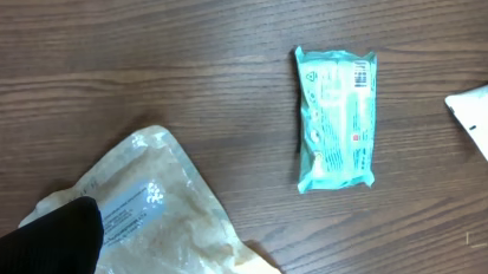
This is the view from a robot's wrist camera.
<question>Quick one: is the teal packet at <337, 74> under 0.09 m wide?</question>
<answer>yes</answer>
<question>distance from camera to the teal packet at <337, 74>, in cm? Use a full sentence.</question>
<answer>The distance from the camera to the teal packet at <337, 74> is 34.7 cm.</answer>
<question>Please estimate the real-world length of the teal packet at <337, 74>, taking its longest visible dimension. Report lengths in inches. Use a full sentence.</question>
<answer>Measured along its longest side, the teal packet at <337, 74> is about 5.0 in.</answer>
